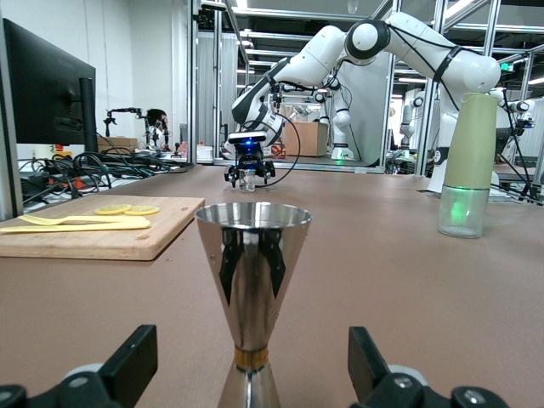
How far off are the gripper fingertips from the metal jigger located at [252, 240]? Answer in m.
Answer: approx. 0.066 m
